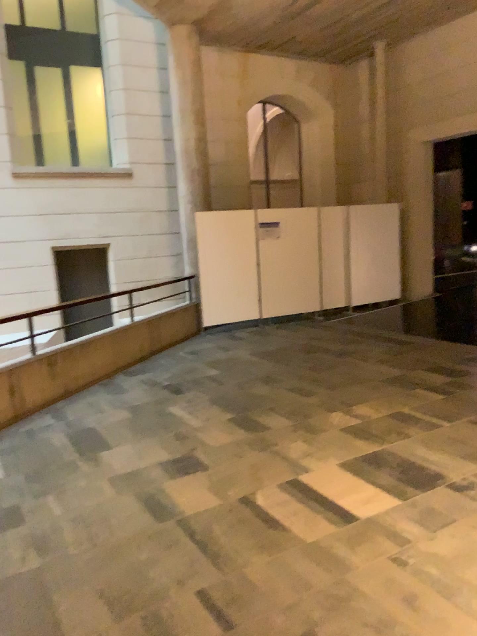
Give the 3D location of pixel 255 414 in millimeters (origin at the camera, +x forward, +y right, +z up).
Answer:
(4527, 141, -851)

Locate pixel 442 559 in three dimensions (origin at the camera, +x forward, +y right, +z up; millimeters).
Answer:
(2465, 951, -1139)

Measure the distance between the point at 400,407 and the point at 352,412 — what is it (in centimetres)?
41

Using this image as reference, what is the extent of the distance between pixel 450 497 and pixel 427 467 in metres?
0.37

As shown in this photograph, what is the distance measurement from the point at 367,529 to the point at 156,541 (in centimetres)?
110

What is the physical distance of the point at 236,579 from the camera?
240cm

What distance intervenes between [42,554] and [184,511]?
2.52 feet

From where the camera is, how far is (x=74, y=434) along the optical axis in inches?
169

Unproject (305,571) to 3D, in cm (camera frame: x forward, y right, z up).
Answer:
(243, 31, -118)

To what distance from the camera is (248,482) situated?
333 centimetres

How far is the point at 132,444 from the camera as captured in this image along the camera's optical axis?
4.03 meters

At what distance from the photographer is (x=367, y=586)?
90.7 inches

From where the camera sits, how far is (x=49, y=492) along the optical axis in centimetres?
336

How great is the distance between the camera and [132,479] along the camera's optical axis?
3.45 metres

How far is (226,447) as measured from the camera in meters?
3.89

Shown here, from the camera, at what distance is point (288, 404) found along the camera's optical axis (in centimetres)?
472
